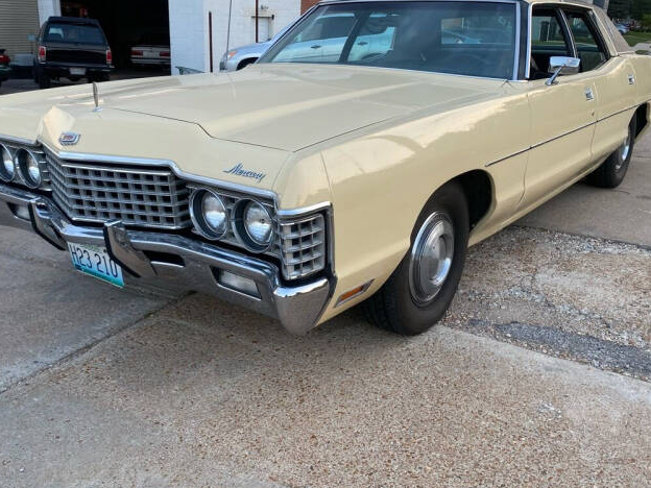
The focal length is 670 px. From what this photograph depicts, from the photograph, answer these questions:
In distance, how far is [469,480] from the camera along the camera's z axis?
234 cm

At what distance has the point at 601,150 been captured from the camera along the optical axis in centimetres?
498

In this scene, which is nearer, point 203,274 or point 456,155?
point 203,274

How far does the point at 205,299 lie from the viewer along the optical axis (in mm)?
3716

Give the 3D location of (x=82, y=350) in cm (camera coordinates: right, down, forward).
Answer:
(-116, 51, 316)

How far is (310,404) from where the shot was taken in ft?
9.13

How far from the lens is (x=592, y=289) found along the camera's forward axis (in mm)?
3982

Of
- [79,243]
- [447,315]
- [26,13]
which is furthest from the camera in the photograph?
[26,13]

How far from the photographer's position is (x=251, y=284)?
2435 millimetres

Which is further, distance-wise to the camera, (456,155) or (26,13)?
(26,13)

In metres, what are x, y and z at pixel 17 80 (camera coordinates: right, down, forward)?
(-8.61, -4.56, 18.53)

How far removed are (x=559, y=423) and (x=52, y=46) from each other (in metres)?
14.6

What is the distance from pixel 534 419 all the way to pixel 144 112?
2.05m

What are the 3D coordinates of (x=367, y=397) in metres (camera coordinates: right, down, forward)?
(0.18, 0.65, 2.83)

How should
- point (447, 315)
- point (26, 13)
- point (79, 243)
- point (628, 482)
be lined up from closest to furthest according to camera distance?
point (628, 482) < point (79, 243) < point (447, 315) < point (26, 13)

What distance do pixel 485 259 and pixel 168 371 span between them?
2348 mm

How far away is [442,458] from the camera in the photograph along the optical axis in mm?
2452

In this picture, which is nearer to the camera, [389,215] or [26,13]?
[389,215]

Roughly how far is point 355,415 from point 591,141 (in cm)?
296

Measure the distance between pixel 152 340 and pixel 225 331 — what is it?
0.36 m

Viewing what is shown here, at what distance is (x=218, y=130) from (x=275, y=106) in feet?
1.54

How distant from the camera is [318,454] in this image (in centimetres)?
246

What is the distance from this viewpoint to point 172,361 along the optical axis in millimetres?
3078
